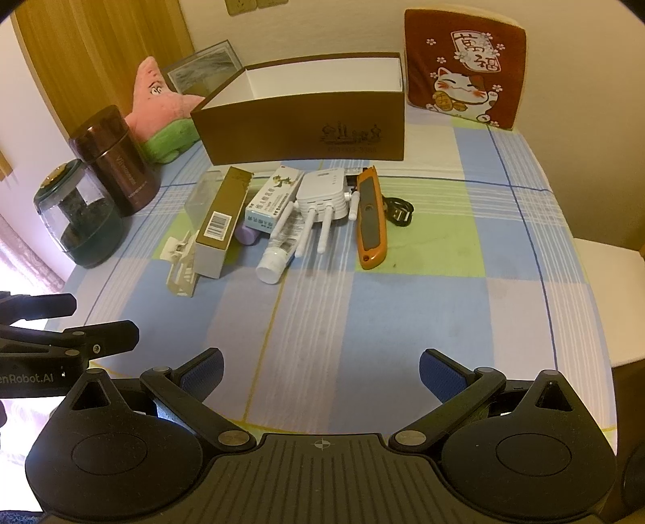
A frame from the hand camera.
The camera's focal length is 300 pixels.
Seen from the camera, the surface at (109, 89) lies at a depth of 16.1 inches.
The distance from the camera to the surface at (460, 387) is 3.7 inches.
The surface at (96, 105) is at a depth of 15.3 inches.
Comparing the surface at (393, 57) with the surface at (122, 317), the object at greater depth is the surface at (393, 57).
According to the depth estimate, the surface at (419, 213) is 14.4 inches from the camera.
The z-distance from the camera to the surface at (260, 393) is 10.3 inches.
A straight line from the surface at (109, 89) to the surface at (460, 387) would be 28.3 inches long.
